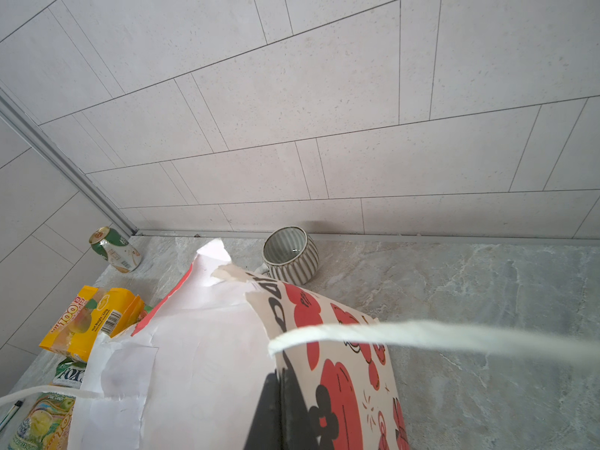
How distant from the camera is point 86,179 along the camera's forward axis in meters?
0.670

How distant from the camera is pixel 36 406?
15.66 inches

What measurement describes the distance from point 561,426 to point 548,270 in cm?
18.9

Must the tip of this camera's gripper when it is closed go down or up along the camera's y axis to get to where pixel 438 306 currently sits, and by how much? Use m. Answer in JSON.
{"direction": "down", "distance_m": 0.059}

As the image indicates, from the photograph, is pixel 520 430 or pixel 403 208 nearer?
pixel 520 430

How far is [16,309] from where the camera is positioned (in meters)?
0.543

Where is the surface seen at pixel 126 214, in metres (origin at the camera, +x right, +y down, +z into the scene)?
(-0.547, -0.029, 0.756)

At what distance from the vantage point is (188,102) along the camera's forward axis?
1.424 ft

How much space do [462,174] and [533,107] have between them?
0.101 meters

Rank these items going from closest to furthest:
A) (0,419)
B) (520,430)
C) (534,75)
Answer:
(520,430) → (534,75) → (0,419)

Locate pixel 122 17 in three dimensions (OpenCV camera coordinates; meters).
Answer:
(-0.257, -0.279, 0.364)

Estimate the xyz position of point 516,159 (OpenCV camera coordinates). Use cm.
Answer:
(28.8, -8.1, 37.0)

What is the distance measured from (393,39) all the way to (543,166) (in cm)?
25.5

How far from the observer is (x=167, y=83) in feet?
1.377

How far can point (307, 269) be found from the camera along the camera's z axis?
43.8 centimetres

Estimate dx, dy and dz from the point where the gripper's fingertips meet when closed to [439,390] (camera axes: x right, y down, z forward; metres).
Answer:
(0.182, 0.139, 0.229)

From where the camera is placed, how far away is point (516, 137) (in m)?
0.353

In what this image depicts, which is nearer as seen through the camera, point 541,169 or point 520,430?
point 520,430

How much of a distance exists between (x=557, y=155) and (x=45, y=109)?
0.914m

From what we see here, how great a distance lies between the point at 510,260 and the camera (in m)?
0.407

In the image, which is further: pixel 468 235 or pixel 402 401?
pixel 468 235

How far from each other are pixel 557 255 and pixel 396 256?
21.2 cm

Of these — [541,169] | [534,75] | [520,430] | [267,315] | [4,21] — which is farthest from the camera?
[4,21]

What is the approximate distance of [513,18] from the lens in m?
0.280

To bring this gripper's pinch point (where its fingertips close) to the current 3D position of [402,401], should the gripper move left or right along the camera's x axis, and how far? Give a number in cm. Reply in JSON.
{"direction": "right", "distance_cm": 13.8}

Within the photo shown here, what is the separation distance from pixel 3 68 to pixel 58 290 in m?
0.483

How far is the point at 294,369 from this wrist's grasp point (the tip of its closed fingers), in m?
0.010
